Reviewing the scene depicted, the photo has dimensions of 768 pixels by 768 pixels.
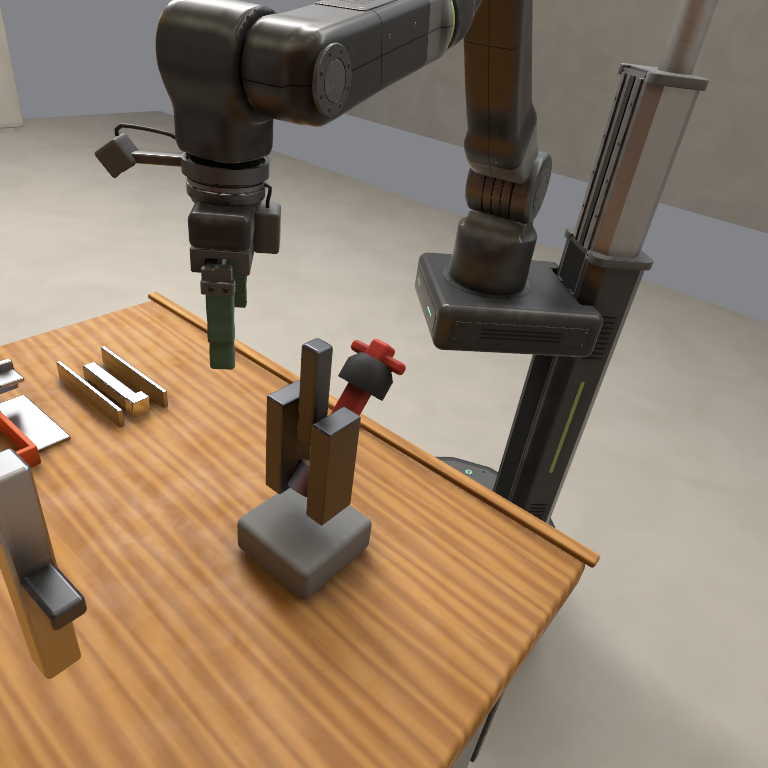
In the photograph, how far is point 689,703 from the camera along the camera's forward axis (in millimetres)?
1449

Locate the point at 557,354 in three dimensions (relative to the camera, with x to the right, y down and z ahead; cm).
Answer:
(31.3, -5.3, 108.6)

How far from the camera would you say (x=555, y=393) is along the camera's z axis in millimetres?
1210

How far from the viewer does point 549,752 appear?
4.313ft

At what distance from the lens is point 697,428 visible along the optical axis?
2460 mm

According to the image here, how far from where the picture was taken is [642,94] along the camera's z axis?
0.930m

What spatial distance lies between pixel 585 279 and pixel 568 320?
3.76 inches

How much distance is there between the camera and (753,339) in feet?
10.691

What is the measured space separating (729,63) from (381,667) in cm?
580.2

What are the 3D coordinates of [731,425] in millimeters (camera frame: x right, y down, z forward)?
(1450, 173, 2510)

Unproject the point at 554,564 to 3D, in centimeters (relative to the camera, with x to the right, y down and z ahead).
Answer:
(22.3, 23.6, 78.5)

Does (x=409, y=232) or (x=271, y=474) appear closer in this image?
(x=271, y=474)

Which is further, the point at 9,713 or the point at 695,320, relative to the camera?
the point at 695,320

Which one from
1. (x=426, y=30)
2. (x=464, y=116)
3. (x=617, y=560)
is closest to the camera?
(x=426, y=30)

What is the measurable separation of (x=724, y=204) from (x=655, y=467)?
4045 mm

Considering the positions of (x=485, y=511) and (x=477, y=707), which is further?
(x=485, y=511)

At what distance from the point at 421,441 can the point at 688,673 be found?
3.447 ft

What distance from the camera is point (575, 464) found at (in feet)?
7.114

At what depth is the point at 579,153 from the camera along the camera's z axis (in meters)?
5.827

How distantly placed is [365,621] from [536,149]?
73.6cm

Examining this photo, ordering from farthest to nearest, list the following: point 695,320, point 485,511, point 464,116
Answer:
point 464,116
point 695,320
point 485,511

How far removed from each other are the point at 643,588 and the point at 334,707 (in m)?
1.408

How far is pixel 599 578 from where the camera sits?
174.0 centimetres
